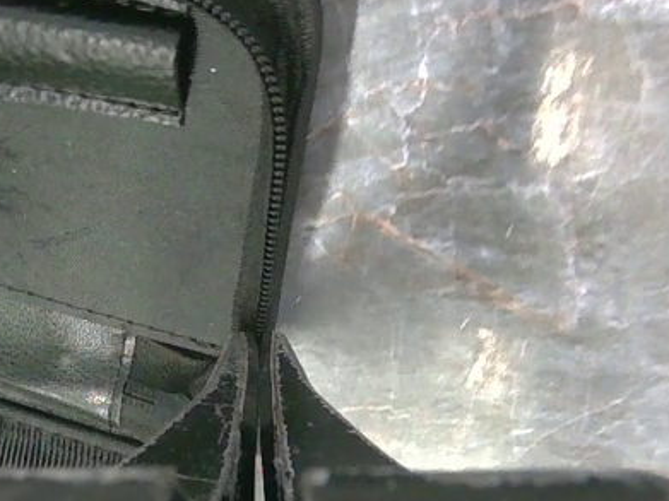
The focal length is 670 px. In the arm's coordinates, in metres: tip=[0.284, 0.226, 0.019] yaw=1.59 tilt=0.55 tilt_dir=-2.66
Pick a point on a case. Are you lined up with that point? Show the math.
Case: pixel (21, 101)
Spot straight below the gripper: (269, 336)
Gap right in the image ≈ -0.053 m
Gap up in the image ≈ 0.053 m
Image right, in the arm's axes = (cos(yaw), sin(yaw)) = (cos(1.59), sin(1.59)) = (-0.019, 1.000)
Image up, in the arm's axes = (-sin(yaw), cos(yaw)) = (-1.000, -0.019)
Move = gap right · image right + gap up · image up = -0.053 · (-0.019, 1.000) + 0.053 · (-1.000, -0.019) = (-0.052, -0.054) m
Goal = tip + move = (0.284, 0.226) + (-0.052, -0.054) = (0.232, 0.172) m
Distance to move = √((-0.052)² + (-0.054)²) = 0.075 m
Lined up (within 0.02 m)? 0.075 ≥ 0.02, so no
